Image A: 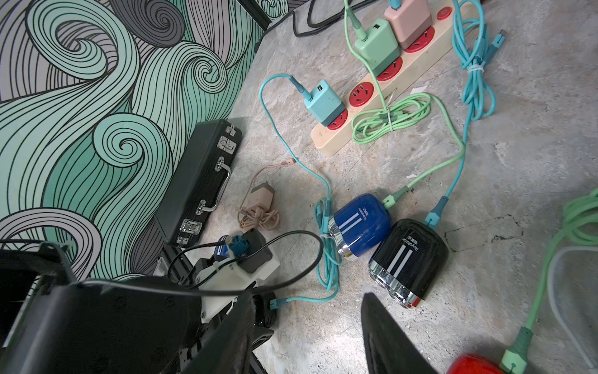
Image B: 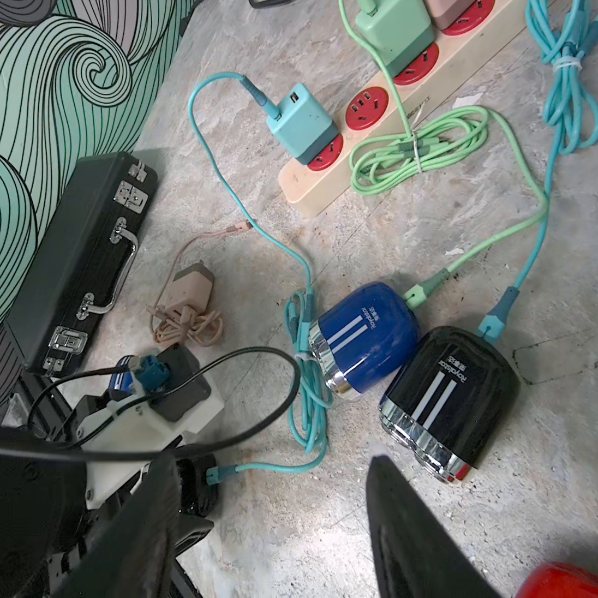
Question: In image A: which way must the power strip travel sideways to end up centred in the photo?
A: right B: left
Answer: B: left

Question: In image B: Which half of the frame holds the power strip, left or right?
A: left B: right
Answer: B: right

